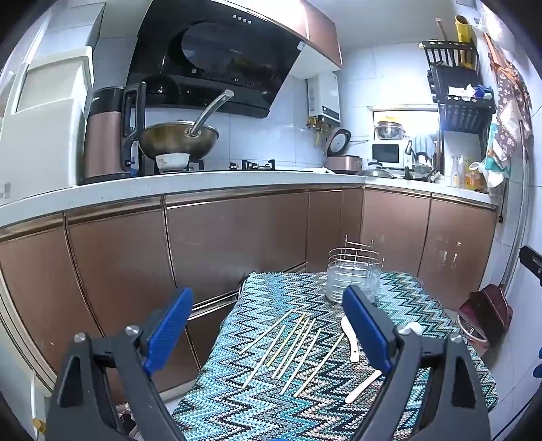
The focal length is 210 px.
Input: What's the depth of pixel column 310, row 280 in this frame? No need to be exact.
Output: Approximately 65 cm
Input: Quick check: how far is pixel column 413, row 121 from pixel column 149, row 146? No need to be exact.
Output: Approximately 194 cm
Input: Which lies at a shorter distance from the camera: pixel column 225, row 390 or pixel column 149, row 146?
Output: Pixel column 225, row 390
Input: What's the camera's distance to pixel column 413, row 121? No need to be exact.
Output: Approximately 131 cm
Input: Pixel column 435, row 172 and pixel column 273, row 379: which of them is farther from the lens?
Output: Pixel column 435, row 172
